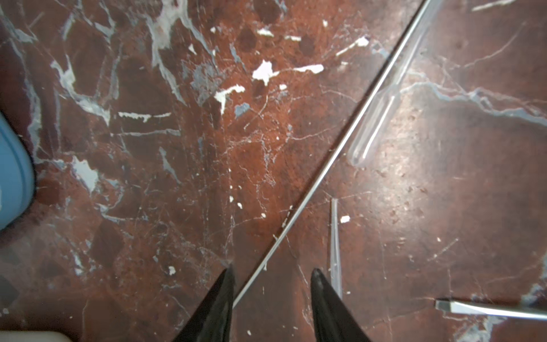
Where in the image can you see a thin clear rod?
[325,169]

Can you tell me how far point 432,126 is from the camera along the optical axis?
3.54 inches

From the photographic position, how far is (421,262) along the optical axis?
10.4 cm

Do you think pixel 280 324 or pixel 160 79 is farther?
pixel 280 324

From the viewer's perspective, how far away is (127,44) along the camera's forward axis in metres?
0.101

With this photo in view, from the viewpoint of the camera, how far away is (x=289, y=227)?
0.110 meters

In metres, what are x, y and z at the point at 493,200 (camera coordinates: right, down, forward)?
(0.106, 0.013, 0.092)

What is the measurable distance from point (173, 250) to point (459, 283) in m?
0.166

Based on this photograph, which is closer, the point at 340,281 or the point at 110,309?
the point at 340,281

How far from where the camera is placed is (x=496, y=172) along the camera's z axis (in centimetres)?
9.0

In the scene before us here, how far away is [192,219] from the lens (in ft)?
0.383

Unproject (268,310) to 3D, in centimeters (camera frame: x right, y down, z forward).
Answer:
(-0.2, 8.4, 12.3)

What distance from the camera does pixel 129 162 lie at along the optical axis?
114 millimetres

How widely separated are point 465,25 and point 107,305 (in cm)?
25.8

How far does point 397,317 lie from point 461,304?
0.033 meters

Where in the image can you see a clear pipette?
[335,251]

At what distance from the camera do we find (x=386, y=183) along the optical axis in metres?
0.098

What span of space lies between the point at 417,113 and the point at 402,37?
1.27 inches
